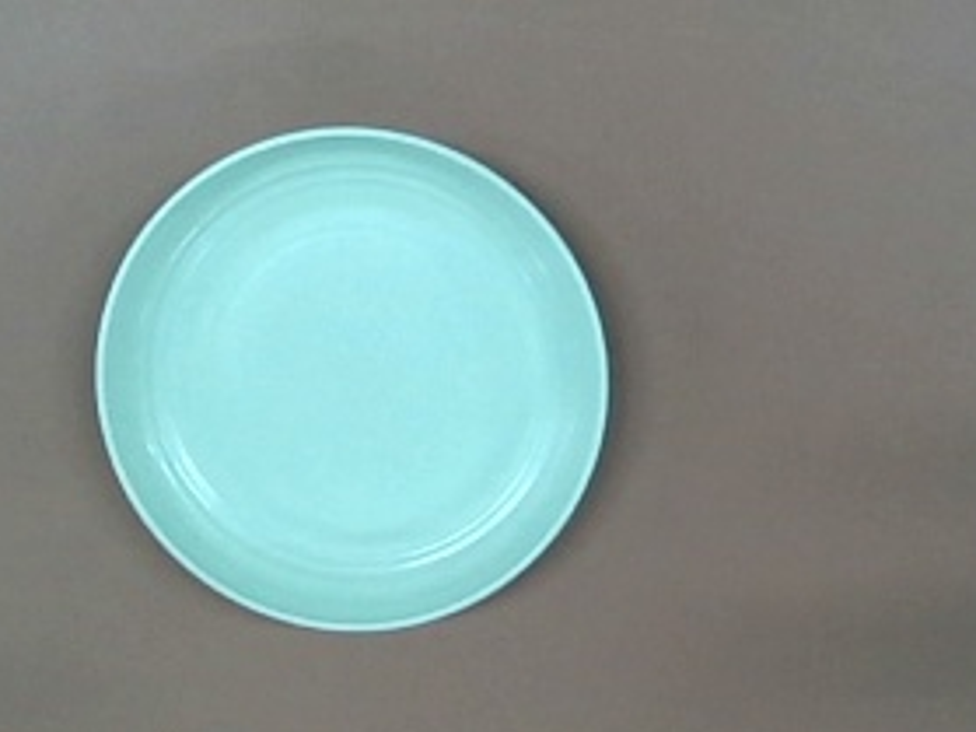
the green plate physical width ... 0.198 m
